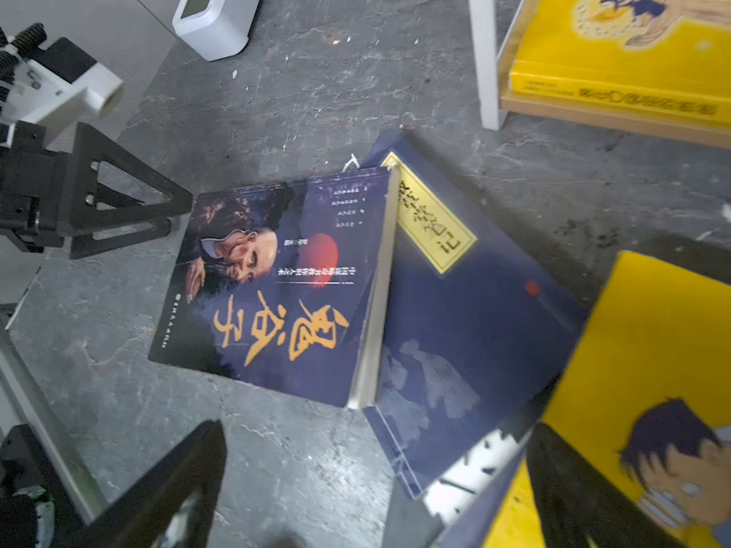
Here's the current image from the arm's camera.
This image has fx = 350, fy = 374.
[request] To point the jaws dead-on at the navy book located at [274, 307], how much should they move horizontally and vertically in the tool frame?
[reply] left 2.8 inches and down 2.7 inches
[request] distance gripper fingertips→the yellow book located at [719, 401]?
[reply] 5.6 inches
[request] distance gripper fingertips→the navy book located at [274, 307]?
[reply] 6.9 inches
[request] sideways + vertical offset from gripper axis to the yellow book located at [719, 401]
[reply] right 5.3 inches and down 1.0 inches
